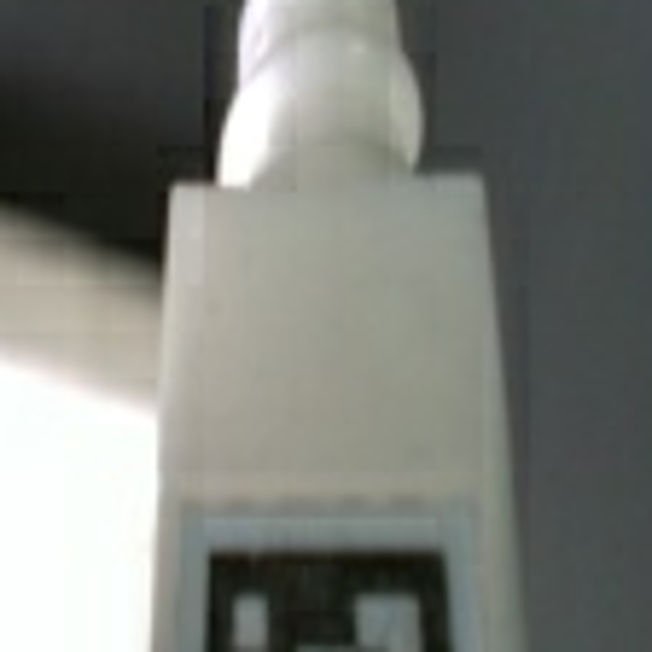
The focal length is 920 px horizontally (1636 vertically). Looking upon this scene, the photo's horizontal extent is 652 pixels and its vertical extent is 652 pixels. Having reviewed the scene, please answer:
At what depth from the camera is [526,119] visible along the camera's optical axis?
0.20m

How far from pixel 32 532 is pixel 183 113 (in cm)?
7.3

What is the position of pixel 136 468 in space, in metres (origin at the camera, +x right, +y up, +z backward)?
(-0.045, -0.019, -0.217)

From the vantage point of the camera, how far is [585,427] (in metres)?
0.23

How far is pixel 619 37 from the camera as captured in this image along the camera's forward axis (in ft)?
0.65

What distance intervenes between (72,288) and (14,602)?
0.189 feet

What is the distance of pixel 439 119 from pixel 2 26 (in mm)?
91

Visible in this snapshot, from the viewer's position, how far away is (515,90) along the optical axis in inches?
7.76

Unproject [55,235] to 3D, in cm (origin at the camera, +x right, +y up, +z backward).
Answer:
(-5.9, 1.1, -19.6)

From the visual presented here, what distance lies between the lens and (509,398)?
22.3cm

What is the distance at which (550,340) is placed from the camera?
21.9 cm

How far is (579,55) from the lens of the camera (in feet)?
0.65

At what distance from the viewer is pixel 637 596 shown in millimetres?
247

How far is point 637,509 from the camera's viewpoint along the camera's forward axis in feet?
0.78

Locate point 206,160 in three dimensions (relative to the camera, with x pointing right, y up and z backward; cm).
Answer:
(-2.5, 2.0, -19.4)

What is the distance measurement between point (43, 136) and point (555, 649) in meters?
0.15

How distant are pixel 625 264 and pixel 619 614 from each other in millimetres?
61
